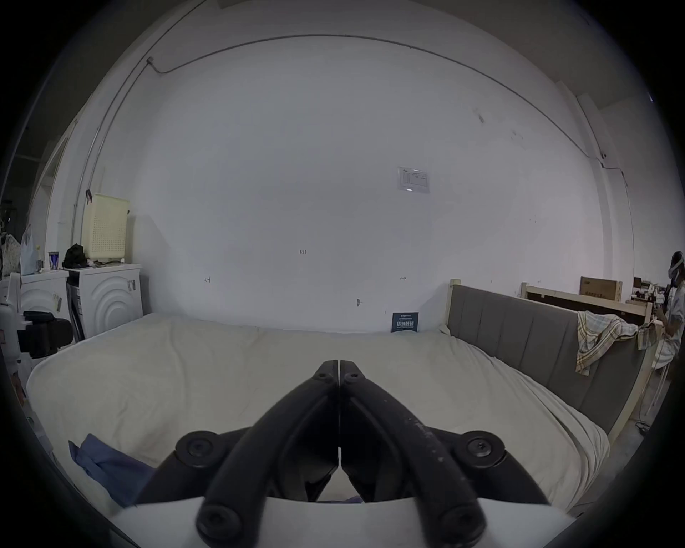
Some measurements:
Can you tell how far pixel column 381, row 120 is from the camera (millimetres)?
1121 millimetres.
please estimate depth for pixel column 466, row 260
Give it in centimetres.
122.9 centimetres.
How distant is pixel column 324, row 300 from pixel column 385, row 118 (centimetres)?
131.1 centimetres.
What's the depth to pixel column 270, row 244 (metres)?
1.141 metres.
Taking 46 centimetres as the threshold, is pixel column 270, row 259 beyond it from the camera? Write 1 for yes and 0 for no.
1
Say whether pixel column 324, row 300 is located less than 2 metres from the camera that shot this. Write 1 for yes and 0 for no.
1
